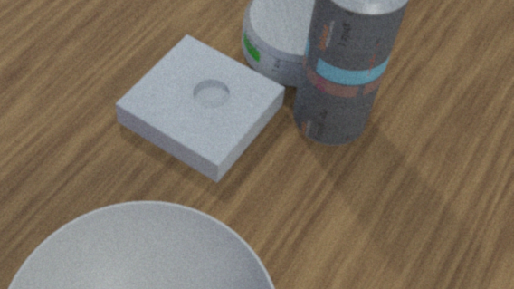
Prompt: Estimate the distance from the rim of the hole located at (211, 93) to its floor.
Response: About 0.5 centimeters.

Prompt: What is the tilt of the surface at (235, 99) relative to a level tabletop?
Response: About 0°.

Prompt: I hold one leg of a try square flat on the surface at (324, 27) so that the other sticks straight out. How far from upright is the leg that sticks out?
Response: About 90°.

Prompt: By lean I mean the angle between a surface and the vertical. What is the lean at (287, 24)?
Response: About 90°.

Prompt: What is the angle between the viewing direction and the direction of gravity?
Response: About 36°.

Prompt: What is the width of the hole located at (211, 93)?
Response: About 2.6 centimeters.

